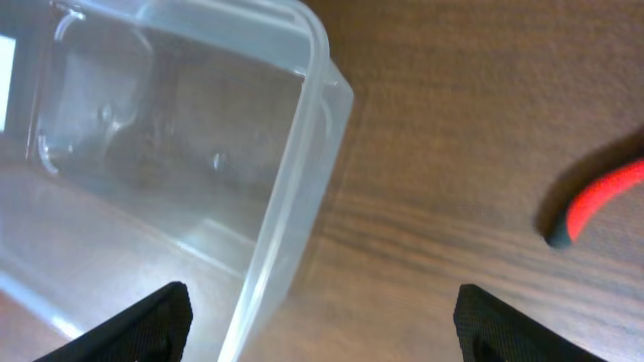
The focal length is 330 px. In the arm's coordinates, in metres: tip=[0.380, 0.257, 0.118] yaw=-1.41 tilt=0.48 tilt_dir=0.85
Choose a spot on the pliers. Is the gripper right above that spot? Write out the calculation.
Pliers: pixel (625, 177)
Going straight down, the gripper lands at: (380, 222)
Error right in the image: about 0.123 m
Error up in the image: about 0.034 m
Image right, in the arm's axes = (cos(yaw), sin(yaw)) = (cos(-1.41), sin(-1.41)) = (0.160, -0.987)
Image up, in the arm's axes = (-sin(yaw), cos(yaw)) = (0.987, 0.160)
Move = error right * image right + error up * image up = 0.123 * (0.160, -0.987) + 0.034 * (0.987, 0.160) = (0.053, -0.116) m
Target = tip + move = (0.380, 0.257) + (0.053, -0.116) = (0.433, 0.141) m
Distance to move = sqrt(0.053^2 + (-0.116)^2) = 0.128 m
Lined up (within 0.02 m)? 0.128 >= 0.02, so no
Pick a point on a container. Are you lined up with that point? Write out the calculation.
Container: pixel (177, 100)
Going straight down, the gripper lands at: (380, 222)
Error right in the image: about -0.163 m
Error up in the image: about 0.087 m
Image right, in the arm's axes = (cos(yaw), sin(yaw)) = (cos(-1.41), sin(-1.41)) = (0.160, -0.987)
Image up, in the arm's axes = (-sin(yaw), cos(yaw)) = (0.987, 0.160)
Move = error right * image right + error up * image up = -0.163 * (0.160, -0.987) + 0.087 * (0.987, 0.160) = (0.060, 0.175) m
Target = tip + move = (0.380, 0.257) + (0.060, 0.175) = (0.440, 0.432) m
Distance to move = sqrt(0.060^2 + 0.175^2) = 0.185 m
Lined up (within 0.02 m)? 0.185 >= 0.02, so no
